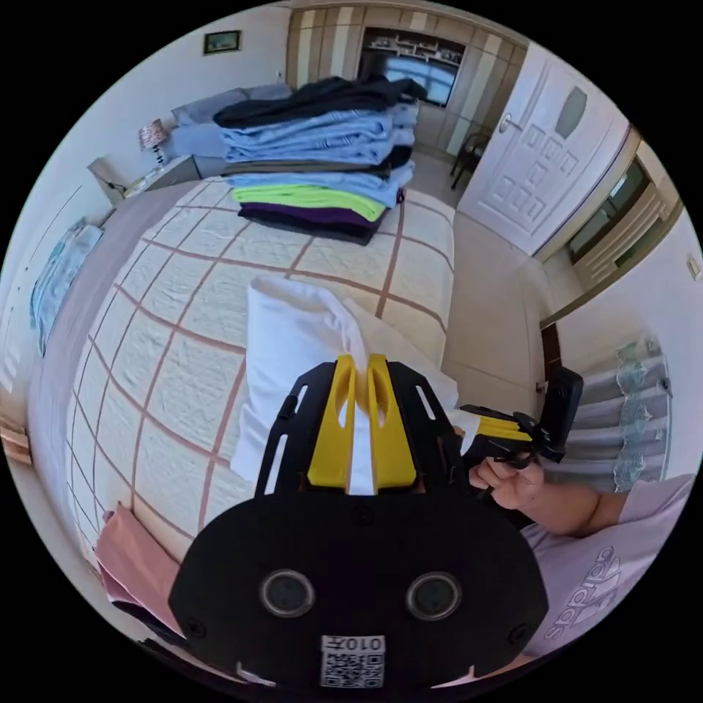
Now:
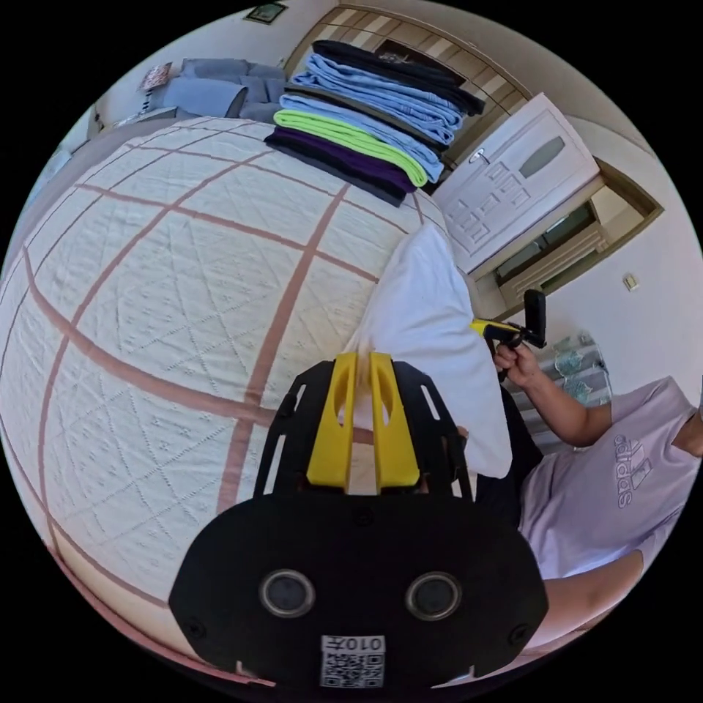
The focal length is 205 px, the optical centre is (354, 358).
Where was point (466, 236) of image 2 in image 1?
[521, 214]
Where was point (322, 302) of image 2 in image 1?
[252, 397]
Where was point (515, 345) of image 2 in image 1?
moved
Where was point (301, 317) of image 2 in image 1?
[239, 410]
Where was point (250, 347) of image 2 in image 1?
[216, 428]
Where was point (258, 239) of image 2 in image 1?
[221, 353]
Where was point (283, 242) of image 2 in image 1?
[235, 351]
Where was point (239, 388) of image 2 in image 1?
[213, 447]
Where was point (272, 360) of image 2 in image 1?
[225, 435]
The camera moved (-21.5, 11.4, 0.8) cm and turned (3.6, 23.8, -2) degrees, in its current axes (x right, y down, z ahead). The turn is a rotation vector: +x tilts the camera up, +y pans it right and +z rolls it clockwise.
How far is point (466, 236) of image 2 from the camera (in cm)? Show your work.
Same point in image 1: (521, 214)
Lens distortion: too large to triangulate
Estimated depth ≈ 147.3 cm
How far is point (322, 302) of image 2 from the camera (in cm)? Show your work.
Same point in image 1: (252, 397)
Lens distortion: too large to triangulate
Estimated depth ≈ 17.5 cm
